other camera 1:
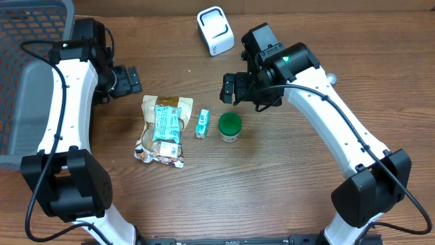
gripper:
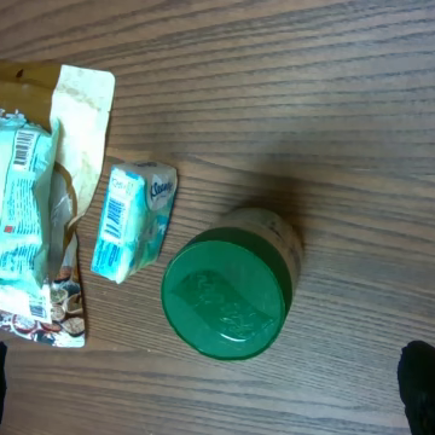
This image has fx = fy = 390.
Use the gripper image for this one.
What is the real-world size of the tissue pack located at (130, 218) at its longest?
0.079 m
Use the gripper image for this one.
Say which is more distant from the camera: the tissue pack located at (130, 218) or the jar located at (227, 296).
The tissue pack
